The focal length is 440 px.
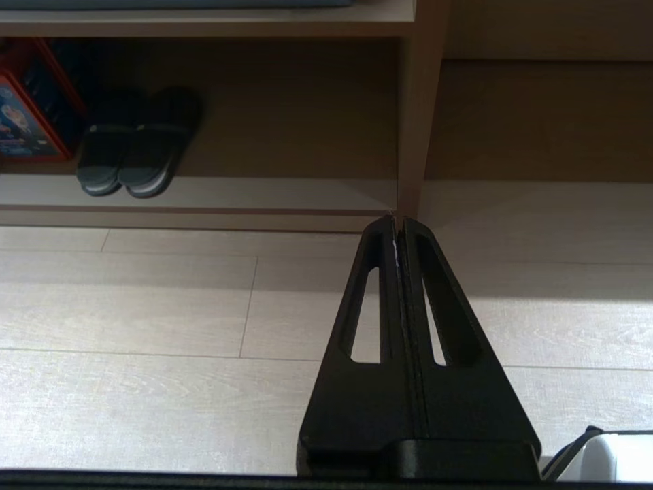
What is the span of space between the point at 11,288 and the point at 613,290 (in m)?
1.10

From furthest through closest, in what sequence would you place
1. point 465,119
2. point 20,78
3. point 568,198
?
point 465,119 > point 568,198 > point 20,78

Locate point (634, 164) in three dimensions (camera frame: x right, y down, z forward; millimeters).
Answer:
(644, -169, 878)

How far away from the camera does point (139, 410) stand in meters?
0.72

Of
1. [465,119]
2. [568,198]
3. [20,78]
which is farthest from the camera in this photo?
[465,119]

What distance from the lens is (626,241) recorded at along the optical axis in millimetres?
790

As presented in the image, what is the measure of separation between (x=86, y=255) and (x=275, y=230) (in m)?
0.37

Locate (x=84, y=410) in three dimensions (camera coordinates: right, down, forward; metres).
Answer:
(-0.383, 0.262, 0.726)

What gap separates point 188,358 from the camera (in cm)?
75.5

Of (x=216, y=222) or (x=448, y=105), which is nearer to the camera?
(x=216, y=222)

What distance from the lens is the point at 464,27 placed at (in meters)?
1.02

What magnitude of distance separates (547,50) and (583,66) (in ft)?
0.32

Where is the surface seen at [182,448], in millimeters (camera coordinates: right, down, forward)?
(-216, 307, 679)

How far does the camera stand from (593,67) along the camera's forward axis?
103.2 centimetres

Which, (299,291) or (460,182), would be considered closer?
(299,291)

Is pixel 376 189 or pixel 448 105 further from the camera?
pixel 448 105

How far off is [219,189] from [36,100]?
1.134 ft

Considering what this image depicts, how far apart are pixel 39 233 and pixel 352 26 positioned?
76.3cm

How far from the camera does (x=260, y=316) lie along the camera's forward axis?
2.575ft

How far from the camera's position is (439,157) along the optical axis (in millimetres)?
933

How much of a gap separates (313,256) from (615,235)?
0.57 meters

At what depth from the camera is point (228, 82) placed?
39.42 inches

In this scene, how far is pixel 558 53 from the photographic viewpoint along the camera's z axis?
1038mm
